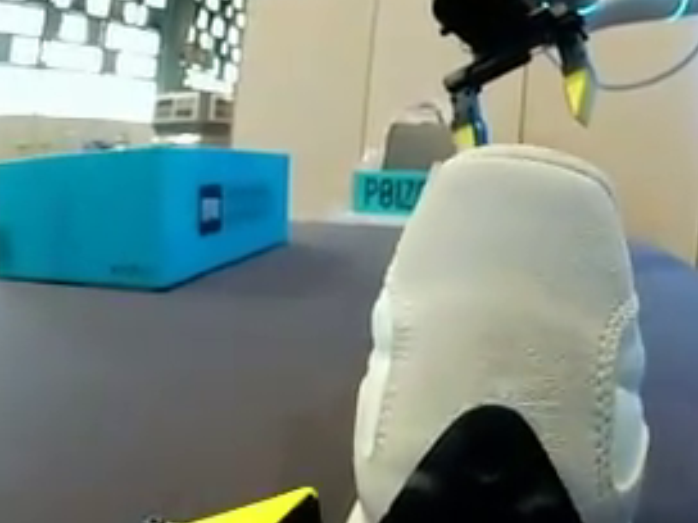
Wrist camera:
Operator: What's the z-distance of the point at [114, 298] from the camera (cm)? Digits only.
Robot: 50.1
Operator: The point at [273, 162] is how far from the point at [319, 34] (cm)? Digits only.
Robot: 206.7
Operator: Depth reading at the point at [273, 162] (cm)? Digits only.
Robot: 78.9
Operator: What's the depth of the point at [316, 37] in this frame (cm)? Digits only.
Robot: 260.9
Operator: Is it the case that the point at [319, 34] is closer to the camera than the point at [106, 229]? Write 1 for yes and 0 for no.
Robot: 0
